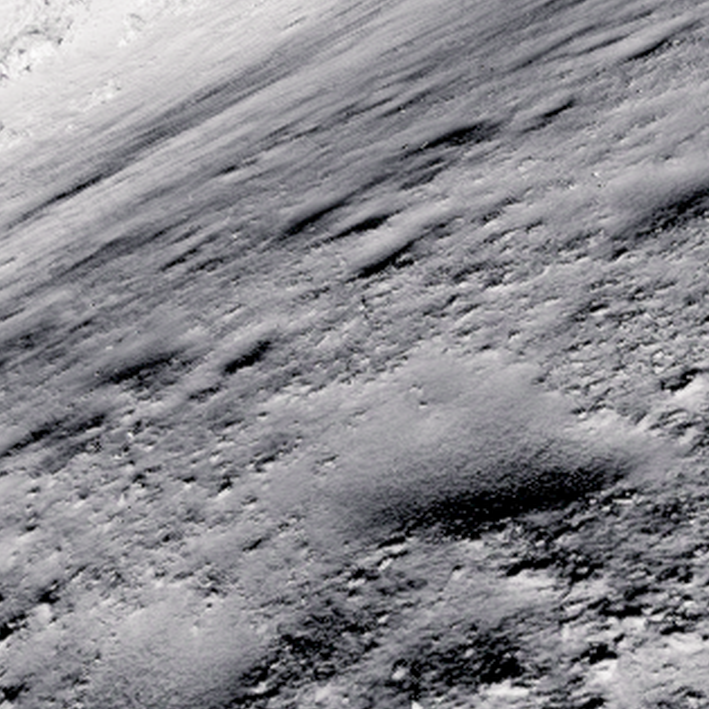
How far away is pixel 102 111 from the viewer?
152 feet

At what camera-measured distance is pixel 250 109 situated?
19885 mm

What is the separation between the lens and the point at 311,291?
19.2ft

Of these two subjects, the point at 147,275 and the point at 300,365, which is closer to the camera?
the point at 300,365

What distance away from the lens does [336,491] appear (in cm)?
346

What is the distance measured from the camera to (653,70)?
6806 mm

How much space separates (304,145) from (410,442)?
903 centimetres

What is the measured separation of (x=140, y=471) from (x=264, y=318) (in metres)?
1.75

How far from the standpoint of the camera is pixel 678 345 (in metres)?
3.25

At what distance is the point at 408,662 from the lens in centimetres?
246

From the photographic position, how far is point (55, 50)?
188 feet

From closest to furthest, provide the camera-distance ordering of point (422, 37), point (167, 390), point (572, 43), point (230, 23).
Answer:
point (167, 390)
point (572, 43)
point (422, 37)
point (230, 23)

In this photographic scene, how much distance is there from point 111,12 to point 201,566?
208 feet

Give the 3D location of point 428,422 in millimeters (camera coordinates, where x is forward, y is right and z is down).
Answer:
(3607, 377, 340)

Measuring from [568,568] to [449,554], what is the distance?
477 mm

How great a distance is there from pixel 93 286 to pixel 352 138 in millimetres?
4215

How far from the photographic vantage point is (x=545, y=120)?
6.95 m

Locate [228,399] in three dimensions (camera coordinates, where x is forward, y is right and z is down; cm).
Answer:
(489, -85, 31)

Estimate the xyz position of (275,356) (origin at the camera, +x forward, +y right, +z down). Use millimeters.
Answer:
(5136, -555, 17)

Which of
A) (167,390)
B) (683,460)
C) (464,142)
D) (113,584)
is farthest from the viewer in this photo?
(464,142)

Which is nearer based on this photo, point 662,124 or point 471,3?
point 662,124

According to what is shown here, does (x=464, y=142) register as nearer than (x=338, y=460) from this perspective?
No

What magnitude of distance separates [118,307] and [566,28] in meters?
7.22
